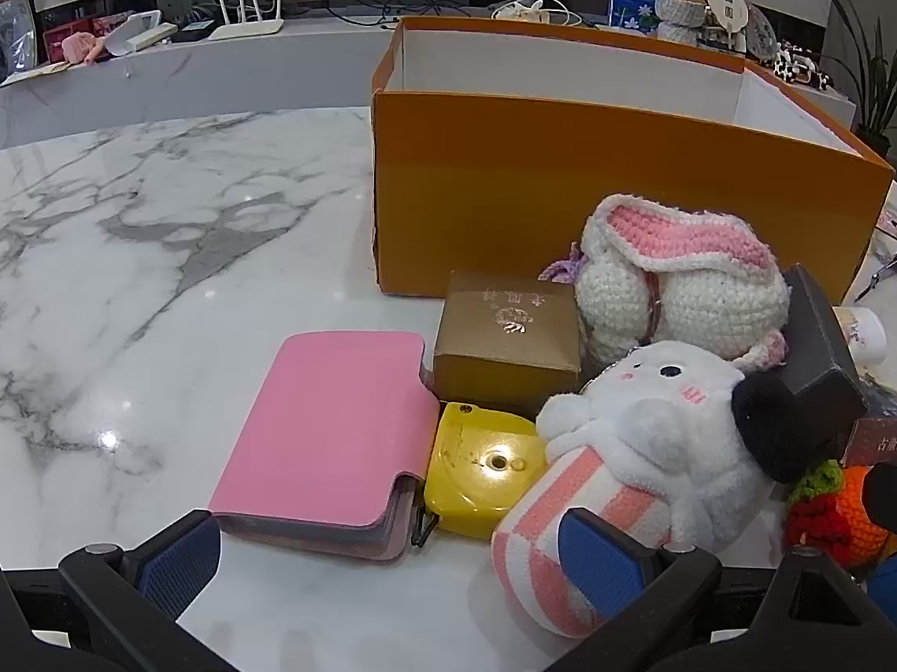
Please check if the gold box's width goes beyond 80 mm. no
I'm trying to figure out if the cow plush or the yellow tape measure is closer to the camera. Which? the cow plush
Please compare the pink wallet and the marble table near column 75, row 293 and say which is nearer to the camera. the pink wallet
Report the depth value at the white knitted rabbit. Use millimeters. approx. 207 mm
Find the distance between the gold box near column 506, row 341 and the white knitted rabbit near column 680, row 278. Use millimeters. approx. 74 mm
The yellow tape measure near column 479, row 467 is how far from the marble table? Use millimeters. approx. 278 mm
